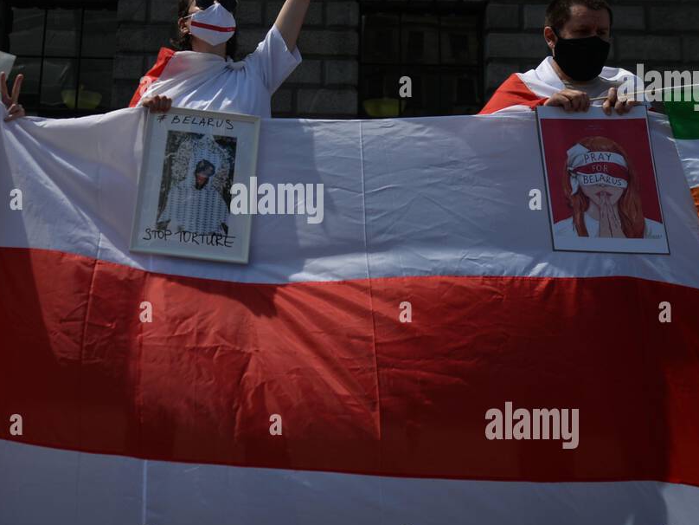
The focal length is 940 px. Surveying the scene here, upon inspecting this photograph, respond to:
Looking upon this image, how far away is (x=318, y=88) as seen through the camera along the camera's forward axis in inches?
408

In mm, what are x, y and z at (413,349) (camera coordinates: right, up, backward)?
(238, -323, -3539)

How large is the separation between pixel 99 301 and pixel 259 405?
0.74 metres

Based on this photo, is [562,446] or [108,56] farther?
[108,56]

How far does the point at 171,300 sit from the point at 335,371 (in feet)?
2.23

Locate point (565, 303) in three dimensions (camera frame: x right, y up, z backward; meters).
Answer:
(0.81, -0.15, -3.61)

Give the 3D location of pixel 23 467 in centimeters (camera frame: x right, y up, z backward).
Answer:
(-117, -74, -333)

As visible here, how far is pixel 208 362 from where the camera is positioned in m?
3.47

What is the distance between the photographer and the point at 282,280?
12.1 ft

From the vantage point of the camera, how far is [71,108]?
10.7 metres

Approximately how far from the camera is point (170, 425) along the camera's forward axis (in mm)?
3377

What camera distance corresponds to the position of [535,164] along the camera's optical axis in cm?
389

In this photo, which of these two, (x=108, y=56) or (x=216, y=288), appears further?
(x=108, y=56)

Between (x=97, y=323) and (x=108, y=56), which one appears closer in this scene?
(x=97, y=323)

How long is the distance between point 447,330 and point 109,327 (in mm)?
1275

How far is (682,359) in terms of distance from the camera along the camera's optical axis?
11.8 ft

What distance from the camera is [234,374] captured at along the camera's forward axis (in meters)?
3.47

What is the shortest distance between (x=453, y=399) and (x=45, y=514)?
1.52 m

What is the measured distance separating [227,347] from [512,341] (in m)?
1.06

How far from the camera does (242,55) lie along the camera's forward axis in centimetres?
1036

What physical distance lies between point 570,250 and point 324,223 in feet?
3.17
